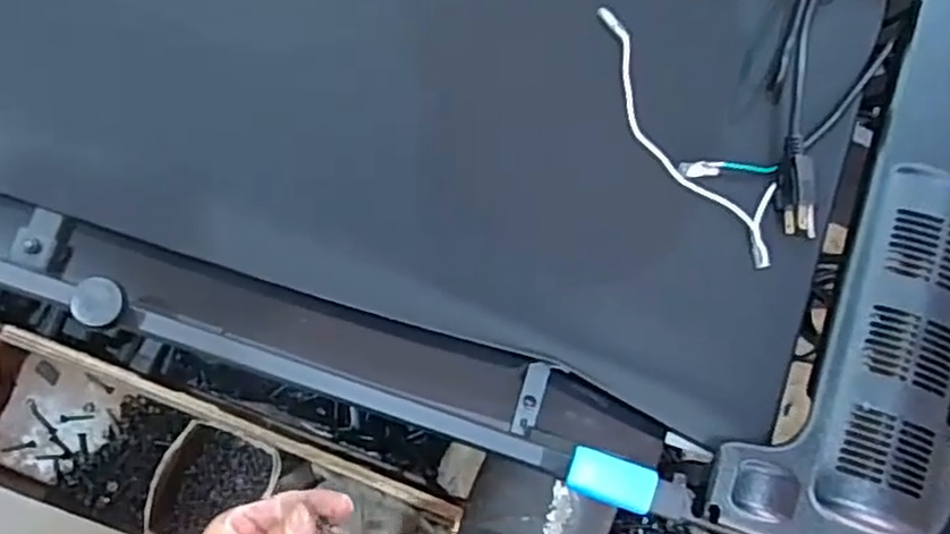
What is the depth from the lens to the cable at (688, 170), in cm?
53.8
